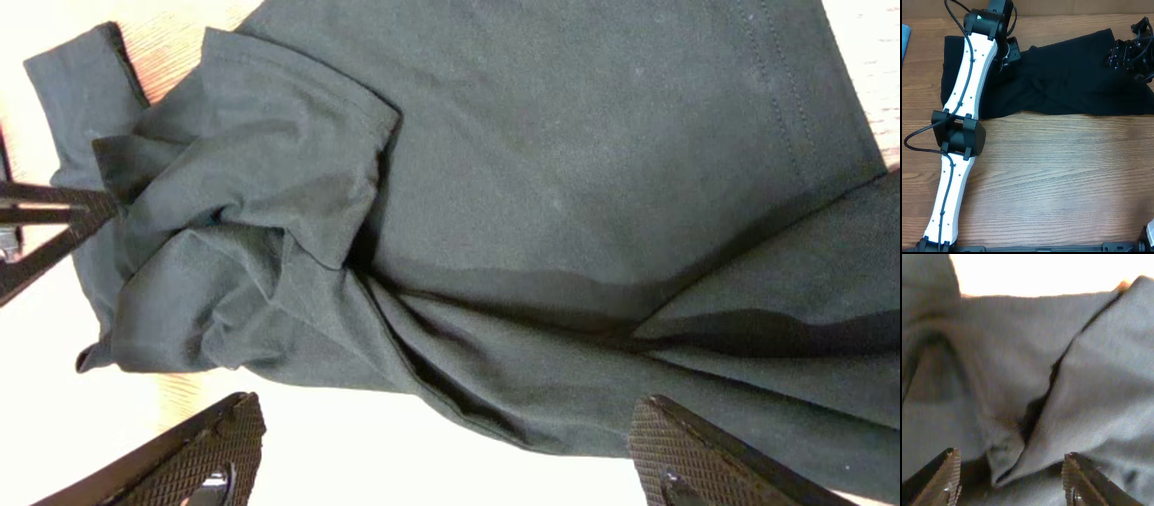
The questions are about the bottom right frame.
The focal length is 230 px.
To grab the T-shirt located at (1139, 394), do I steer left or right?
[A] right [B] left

[A] right

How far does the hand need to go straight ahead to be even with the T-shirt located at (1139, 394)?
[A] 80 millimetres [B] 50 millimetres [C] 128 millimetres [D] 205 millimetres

[A] 80 millimetres

